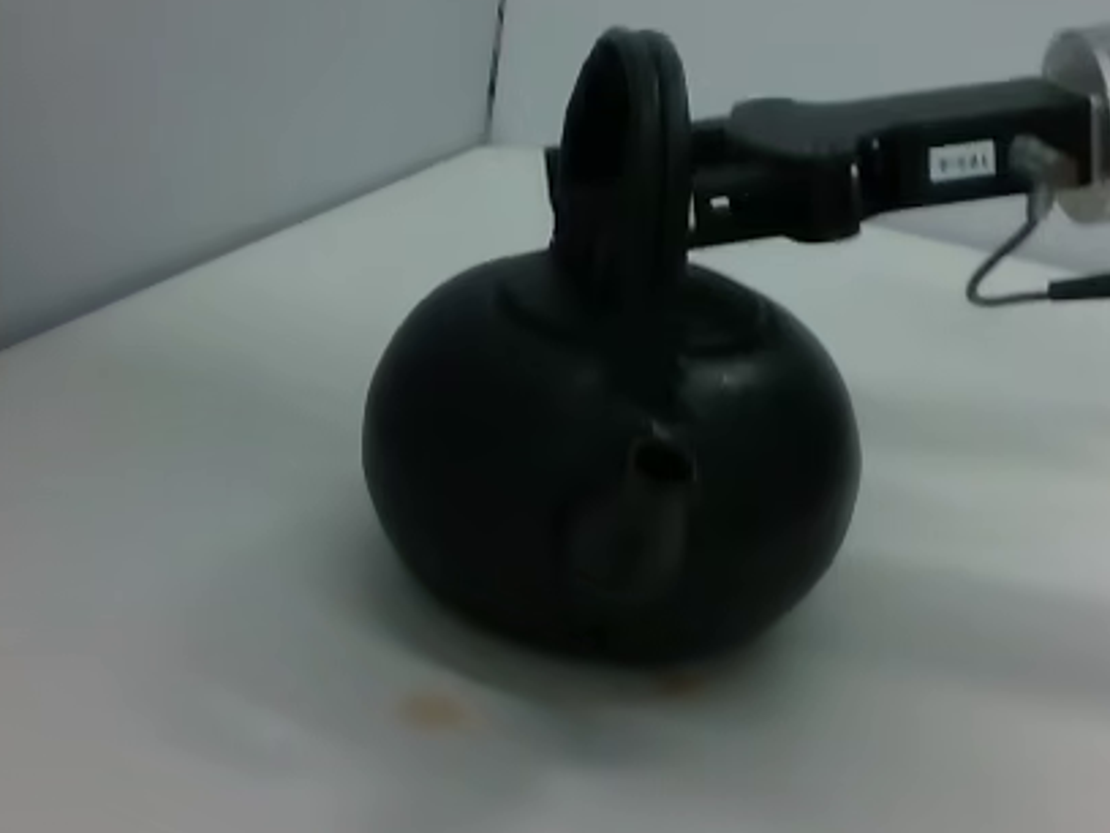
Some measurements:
Width-wise, the spout comes in at 25 mm.
The camera's distance to the spout comes out to 360 mm.
